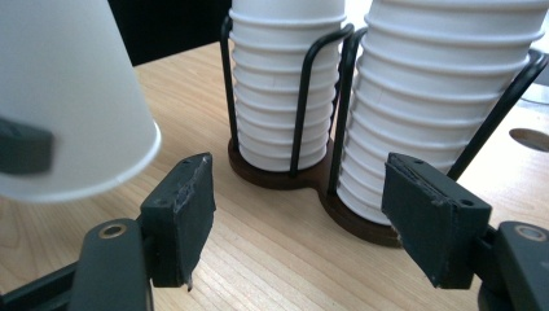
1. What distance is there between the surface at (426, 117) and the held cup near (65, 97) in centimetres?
19.6
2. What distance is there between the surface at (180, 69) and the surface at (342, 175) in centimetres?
36.6
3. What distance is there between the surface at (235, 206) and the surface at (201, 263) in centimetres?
5.5
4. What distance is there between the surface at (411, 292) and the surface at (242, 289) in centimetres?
10.8
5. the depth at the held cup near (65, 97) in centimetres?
15.1
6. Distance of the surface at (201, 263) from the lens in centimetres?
19.3
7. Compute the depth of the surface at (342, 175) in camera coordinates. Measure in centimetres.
21.5
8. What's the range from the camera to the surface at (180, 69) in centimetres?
47.0
